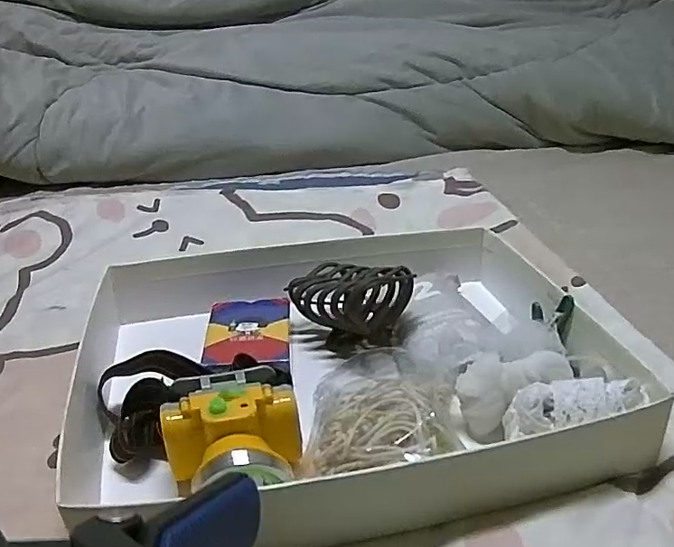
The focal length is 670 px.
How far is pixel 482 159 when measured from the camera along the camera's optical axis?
93.9cm

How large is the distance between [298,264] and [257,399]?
0.215m

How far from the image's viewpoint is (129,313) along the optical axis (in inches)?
20.36

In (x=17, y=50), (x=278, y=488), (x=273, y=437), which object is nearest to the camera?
(x=278, y=488)

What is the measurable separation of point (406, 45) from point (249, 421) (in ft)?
2.565

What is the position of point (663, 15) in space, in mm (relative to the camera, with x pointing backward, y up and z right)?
(-1136, 520, 612)

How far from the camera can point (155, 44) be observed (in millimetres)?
973

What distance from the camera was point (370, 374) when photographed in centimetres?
44.3

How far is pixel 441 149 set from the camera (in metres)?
0.963

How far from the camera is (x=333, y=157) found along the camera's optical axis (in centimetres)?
91.1

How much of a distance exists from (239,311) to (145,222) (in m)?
0.233

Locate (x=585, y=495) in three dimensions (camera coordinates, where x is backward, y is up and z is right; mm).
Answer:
(-320, -116, 127)

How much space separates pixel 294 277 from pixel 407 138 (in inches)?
18.19

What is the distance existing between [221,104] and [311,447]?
64.4 centimetres

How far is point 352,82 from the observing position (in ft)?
3.065

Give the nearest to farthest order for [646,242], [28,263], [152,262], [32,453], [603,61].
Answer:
[32,453]
[152,262]
[28,263]
[646,242]
[603,61]

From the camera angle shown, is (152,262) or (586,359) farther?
(152,262)

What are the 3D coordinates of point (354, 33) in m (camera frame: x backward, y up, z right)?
(-1.009, 0.374, 0.016)

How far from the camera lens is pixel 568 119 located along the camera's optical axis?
97.1 cm

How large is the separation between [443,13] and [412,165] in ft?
1.360

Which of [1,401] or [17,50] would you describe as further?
[17,50]

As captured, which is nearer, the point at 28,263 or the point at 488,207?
the point at 28,263

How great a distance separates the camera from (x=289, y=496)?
0.284m
